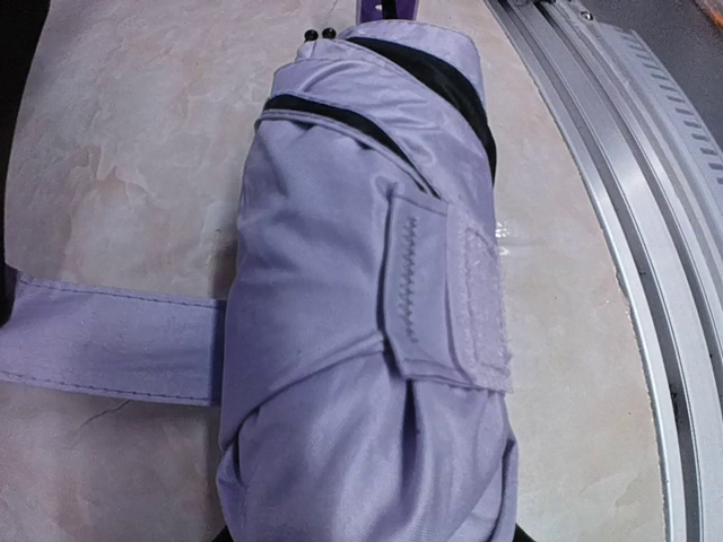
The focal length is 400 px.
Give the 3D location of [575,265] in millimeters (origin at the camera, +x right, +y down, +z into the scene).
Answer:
(78, -2, 132)

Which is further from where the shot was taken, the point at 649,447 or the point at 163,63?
the point at 163,63

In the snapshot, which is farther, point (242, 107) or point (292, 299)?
point (242, 107)

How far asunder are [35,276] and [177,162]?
7.6 cm

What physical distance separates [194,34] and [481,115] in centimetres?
18.3

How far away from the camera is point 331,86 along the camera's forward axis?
8.1 cm

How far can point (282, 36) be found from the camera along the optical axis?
0.596 feet

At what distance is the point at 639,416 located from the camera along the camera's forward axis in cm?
10.9

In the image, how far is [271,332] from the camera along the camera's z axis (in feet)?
0.209

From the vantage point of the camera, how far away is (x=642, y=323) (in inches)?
4.83

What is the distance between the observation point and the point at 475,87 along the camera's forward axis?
0.303 feet

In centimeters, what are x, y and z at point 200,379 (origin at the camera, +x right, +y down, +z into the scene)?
(-4.3, 2.9, 9.7)

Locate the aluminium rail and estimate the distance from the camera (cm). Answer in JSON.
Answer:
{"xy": [633, 169], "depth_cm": 15.4}

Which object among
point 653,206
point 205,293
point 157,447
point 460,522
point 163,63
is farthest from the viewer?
point 163,63

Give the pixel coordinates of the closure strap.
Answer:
[113,350]

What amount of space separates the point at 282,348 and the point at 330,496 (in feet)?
0.079

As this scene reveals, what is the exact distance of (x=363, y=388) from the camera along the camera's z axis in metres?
0.056

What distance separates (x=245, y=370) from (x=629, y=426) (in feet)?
0.406

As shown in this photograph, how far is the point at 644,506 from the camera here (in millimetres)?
95
